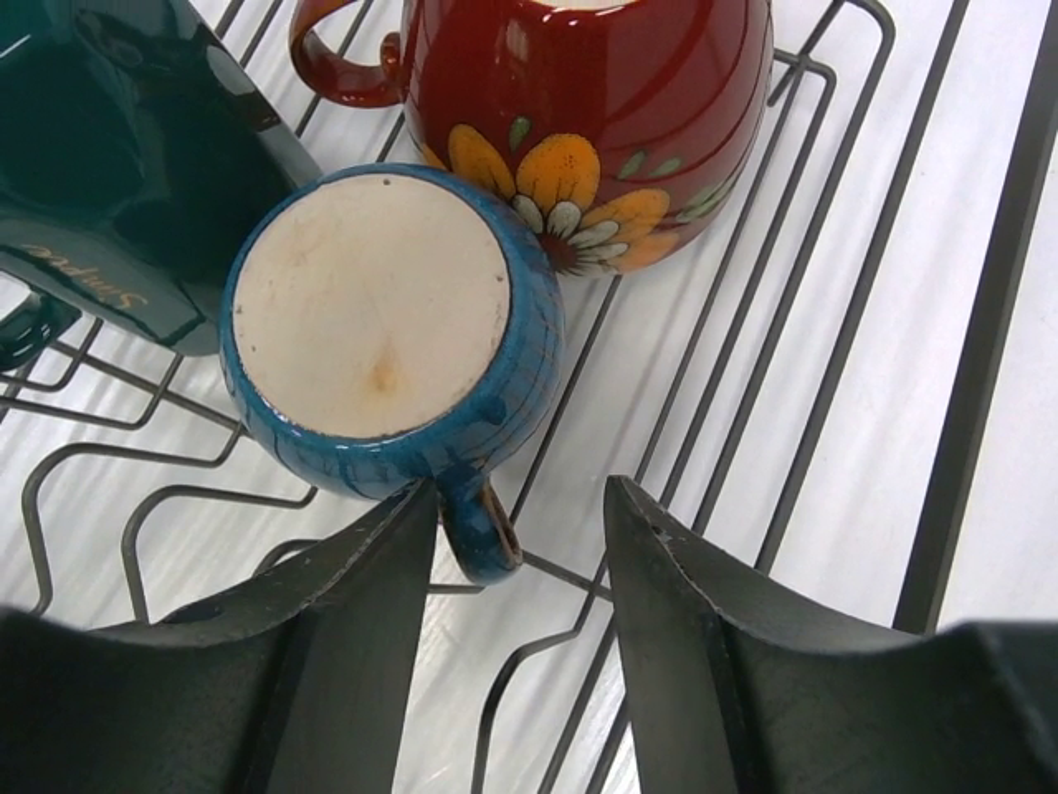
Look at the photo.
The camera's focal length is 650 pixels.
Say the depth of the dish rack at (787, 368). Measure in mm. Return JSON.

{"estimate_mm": 224}

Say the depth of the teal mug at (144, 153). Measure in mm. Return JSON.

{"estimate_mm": 136}

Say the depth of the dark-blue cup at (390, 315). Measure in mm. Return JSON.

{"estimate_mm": 139}

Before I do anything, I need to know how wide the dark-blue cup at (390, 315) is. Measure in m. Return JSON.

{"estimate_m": 0.077}

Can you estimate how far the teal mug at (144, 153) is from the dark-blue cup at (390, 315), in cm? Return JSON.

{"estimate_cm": 6.2}

